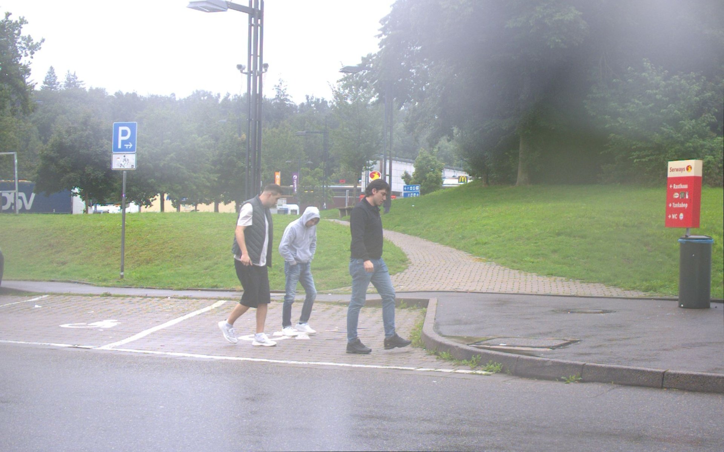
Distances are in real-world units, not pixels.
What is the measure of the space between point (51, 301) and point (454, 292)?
683cm

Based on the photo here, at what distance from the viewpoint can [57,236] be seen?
31.2m

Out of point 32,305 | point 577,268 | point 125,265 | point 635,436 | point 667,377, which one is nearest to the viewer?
point 635,436

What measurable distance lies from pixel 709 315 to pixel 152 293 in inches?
388

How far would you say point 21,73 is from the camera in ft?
176

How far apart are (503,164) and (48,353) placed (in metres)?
36.6

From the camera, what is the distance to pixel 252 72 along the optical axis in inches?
918

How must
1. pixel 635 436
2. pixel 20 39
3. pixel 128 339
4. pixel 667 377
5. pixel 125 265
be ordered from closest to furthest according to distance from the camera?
pixel 635 436 → pixel 667 377 → pixel 128 339 → pixel 125 265 → pixel 20 39

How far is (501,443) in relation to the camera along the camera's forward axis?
8384 millimetres

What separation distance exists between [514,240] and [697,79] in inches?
607

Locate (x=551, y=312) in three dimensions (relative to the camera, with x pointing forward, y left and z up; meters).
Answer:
(16.94, -2.51, -1.18)

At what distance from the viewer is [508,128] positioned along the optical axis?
50.0 meters

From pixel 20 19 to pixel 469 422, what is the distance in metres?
48.9

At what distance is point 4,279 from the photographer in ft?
76.2

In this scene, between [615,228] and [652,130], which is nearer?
[615,228]

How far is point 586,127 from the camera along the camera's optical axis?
160ft

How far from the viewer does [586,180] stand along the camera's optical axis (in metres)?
49.3

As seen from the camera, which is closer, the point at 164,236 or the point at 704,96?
the point at 164,236

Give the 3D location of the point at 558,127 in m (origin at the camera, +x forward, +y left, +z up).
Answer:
(46.77, -7.19, 3.36)

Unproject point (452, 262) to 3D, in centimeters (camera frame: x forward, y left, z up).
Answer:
(2601, -187, -83)

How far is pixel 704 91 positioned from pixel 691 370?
30.4m

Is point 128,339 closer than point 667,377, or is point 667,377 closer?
point 667,377

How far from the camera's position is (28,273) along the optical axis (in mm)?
28270
